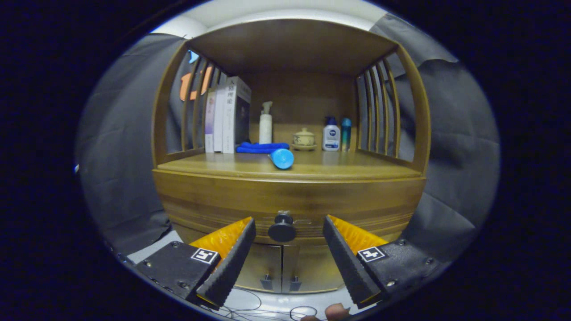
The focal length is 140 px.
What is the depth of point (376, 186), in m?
0.18
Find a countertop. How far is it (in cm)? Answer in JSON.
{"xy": [339, 169], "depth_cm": 22.3}
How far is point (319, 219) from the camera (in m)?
0.20
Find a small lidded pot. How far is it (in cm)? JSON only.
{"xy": [304, 139], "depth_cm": 44.9}
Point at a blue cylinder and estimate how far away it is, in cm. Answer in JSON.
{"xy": [282, 158], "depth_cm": 21.1}
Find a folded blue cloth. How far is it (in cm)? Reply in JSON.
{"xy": [261, 147], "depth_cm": 39.0}
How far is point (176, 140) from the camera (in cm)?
77.8
